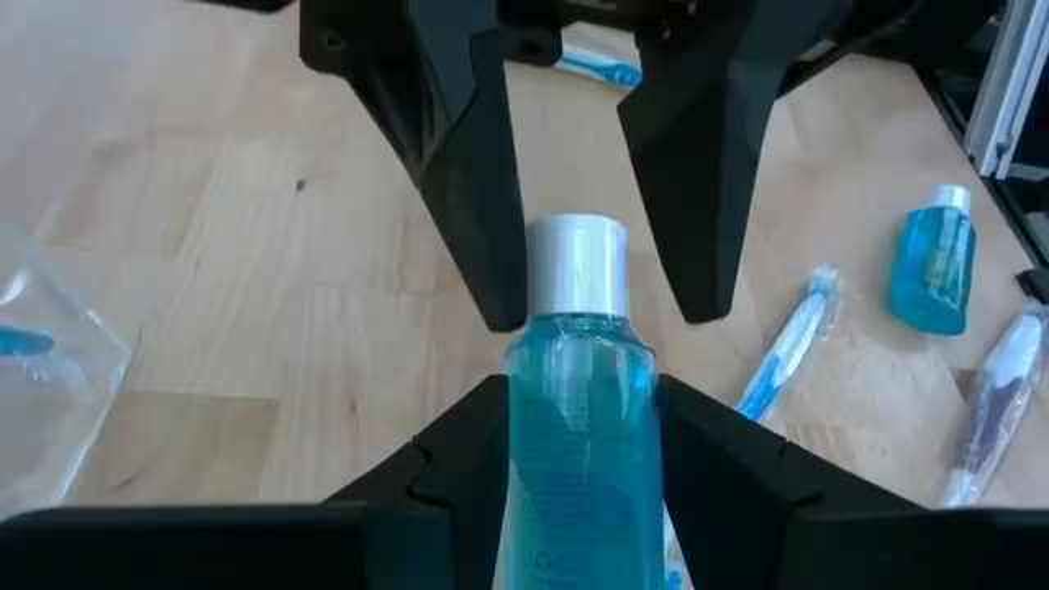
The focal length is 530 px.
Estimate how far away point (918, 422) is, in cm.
21.9
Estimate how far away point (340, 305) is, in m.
0.194
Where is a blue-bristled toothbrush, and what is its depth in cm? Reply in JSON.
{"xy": [584, 63], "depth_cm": 29.1}
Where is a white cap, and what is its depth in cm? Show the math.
Position in the image: (577, 243)
Edge pixels: (578, 215), (578, 312)
Span in the image = 312 - 215 = 97 px
Physical span ≈ 1.9 cm
Depth = focal length × physical span / span in the image = 530 × 1.9 / 97 = 10.4 cm
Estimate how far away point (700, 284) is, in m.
0.116
